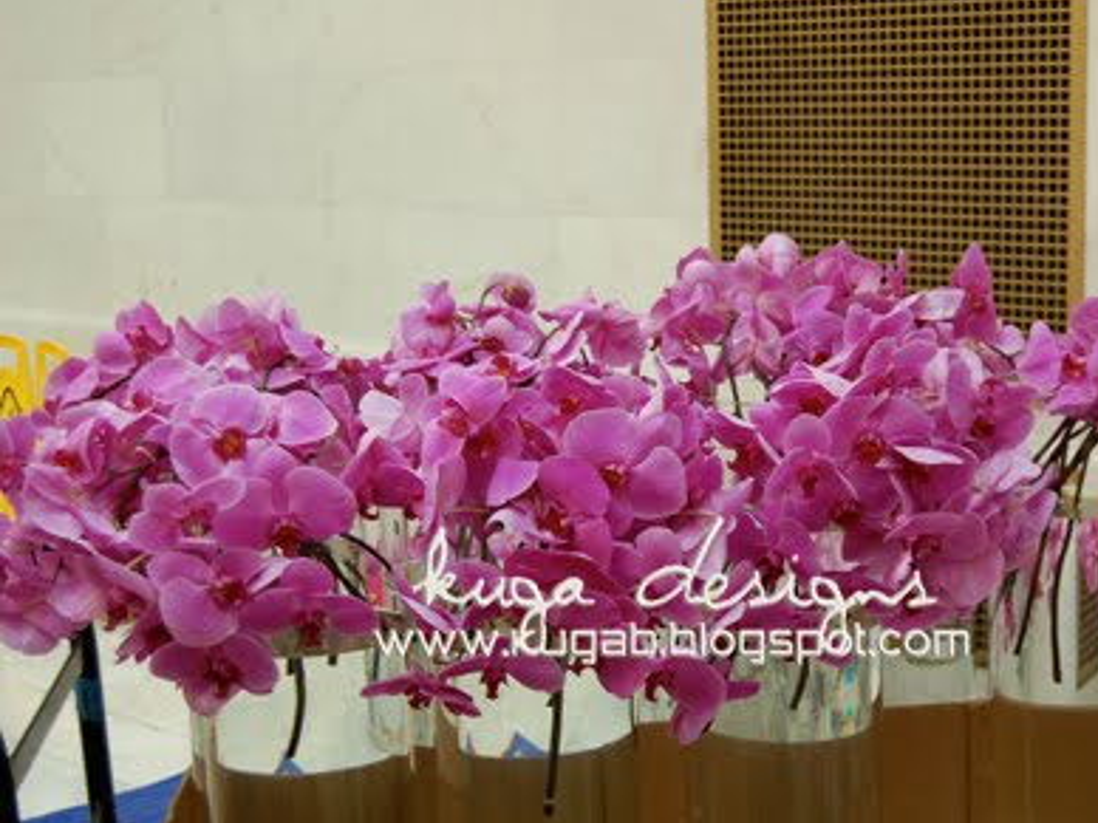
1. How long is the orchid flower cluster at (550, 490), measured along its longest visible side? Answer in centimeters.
About 30.2 cm.
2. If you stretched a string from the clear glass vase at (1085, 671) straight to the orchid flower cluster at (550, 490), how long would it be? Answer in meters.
About 0.459 m.
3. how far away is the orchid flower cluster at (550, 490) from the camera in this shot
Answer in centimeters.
About 183.0 cm.
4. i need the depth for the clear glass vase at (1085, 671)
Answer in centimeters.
About 208.4 cm.
